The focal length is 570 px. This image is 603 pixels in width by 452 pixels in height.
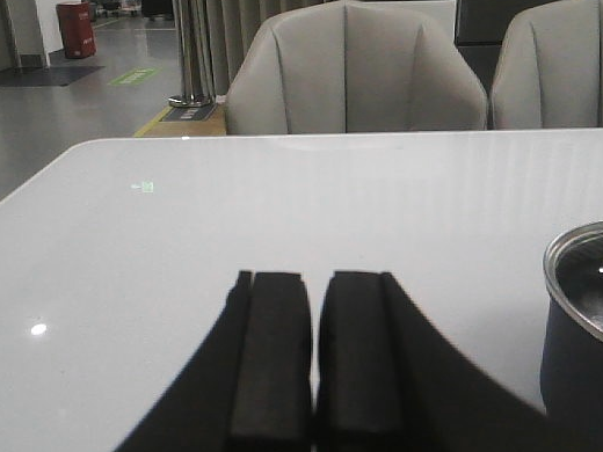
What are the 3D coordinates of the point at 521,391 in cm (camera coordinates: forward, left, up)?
(36.3, -13.6, -10.2)

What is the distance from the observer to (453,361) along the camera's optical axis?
84 millimetres

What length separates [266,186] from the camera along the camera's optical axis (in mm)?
685

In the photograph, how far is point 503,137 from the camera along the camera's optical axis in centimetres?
81.9

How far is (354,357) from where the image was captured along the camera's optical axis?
0.091m

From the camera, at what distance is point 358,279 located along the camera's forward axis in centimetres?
11.2

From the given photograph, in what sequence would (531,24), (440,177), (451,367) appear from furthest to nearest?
(531,24) → (440,177) → (451,367)

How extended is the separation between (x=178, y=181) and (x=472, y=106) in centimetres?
57.9

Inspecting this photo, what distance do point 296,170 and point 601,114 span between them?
728 millimetres

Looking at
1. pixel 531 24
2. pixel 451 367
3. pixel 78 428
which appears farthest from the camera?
pixel 531 24

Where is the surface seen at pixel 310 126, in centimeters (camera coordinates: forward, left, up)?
(111.8, -1.7, 19.7)

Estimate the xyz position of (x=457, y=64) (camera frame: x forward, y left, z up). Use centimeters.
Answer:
(103.8, -29.1, 30.1)

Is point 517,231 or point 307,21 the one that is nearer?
point 517,231

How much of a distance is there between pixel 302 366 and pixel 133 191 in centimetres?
63.0

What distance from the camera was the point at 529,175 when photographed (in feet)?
2.250

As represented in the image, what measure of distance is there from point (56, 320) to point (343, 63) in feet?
2.693

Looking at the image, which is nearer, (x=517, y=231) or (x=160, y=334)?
(x=160, y=334)

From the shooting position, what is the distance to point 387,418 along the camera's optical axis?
81mm

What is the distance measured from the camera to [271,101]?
106.3 cm

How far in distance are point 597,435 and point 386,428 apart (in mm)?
265

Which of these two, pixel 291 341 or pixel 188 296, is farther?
pixel 188 296

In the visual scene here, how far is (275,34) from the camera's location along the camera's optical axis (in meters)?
1.079

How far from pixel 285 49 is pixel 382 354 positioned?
41.43 inches
